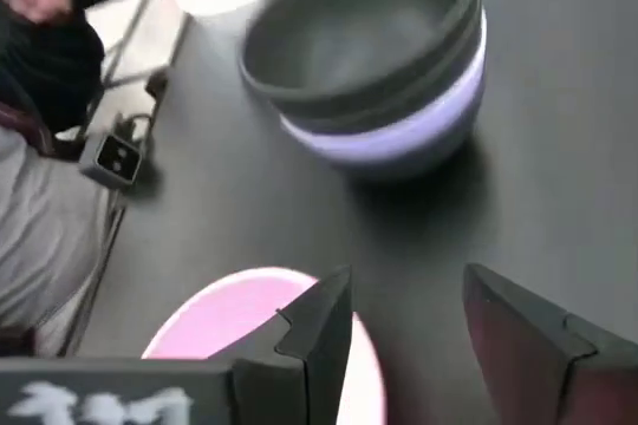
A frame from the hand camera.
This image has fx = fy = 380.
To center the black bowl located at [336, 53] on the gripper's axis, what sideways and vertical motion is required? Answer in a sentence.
The alignment correction needed for the black bowl located at [336, 53] in the gripper's own frame is 0.037 m left and 0.067 m up.
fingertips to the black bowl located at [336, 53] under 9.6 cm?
No
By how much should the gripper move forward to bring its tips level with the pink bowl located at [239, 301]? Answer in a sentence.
In the pointing direction, the distance still to close between the jaws and the pink bowl located at [239, 301] is 0.110 m.
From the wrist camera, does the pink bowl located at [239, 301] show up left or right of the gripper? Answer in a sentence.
Relative to my fingers, the pink bowl located at [239, 301] is on my left.
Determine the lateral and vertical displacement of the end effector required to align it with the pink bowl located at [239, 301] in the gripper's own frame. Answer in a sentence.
To line the gripper up with the pink bowl located at [239, 301] in its own frame, it should move 0.094 m left and 0.082 m down.
